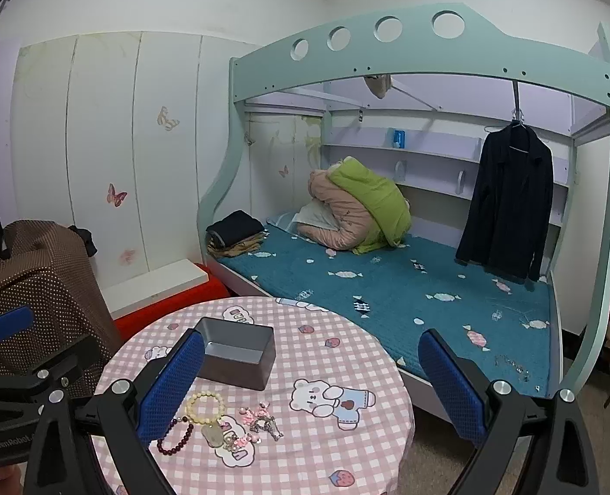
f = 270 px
What distance is pixel <405, 65> from the camera at, in cm? Return JSON.
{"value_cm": 72.4}
Estimate how far from the lens pixel <107, 324> is. Use cm. Return JSON.
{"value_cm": 87.9}
What's the distance to pixel <223, 76> from the camera position, in cm? Return JSON.
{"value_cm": 138.9}
What's the camera depth reading for pixel <203, 386>, in cm? Return JSON.
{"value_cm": 39.1}
Where along the depth axis is pixel <149, 389>, counting from the camera, in cm? Return JSON.
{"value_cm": 6.8}
How far into the scene is pixel <218, 346>, counting from the camera, in cm? Return JSON.
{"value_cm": 48.6}
How much distance separates the camera from pixel <177, 263>, in cm? Return JSON.
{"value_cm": 152.0}
